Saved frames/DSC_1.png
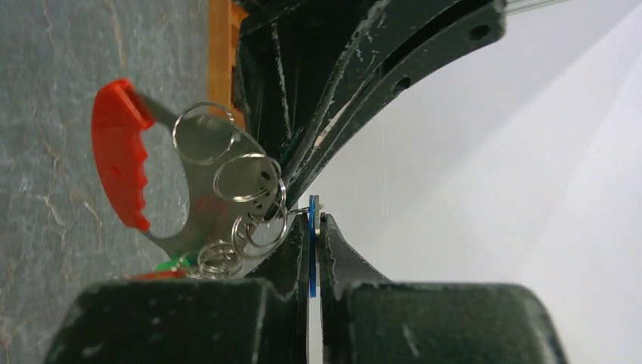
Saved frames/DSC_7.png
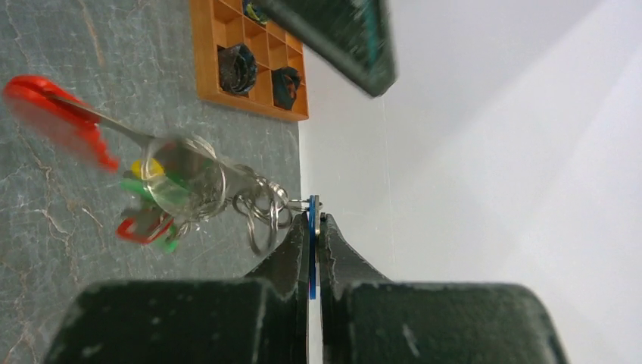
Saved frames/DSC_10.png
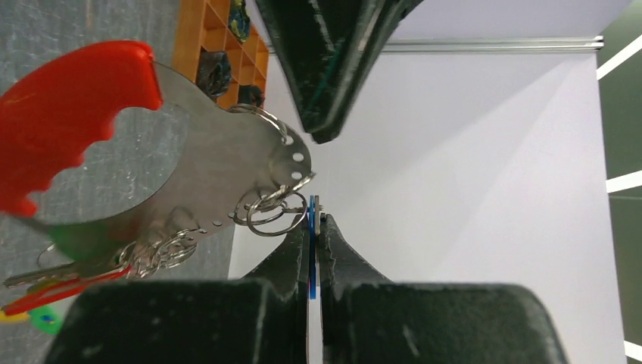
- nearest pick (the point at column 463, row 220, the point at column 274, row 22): the point at column 274, row 22
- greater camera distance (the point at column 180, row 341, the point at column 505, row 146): the point at column 505, row 146
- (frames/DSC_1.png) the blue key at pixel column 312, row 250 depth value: 10.5 cm
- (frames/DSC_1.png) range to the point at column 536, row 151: 72.9 cm
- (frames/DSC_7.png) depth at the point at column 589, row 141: 65.9 cm
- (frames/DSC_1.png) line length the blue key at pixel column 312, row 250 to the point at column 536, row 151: 79.9 cm
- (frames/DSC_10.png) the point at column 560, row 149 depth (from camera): 83.2 cm
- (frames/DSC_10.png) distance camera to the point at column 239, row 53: 74.0 cm
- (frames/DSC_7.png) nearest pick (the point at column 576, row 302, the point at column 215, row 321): the point at column 215, row 321
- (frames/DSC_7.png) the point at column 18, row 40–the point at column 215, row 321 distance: 47.4 cm
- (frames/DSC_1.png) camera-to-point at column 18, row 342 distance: 30.5 cm
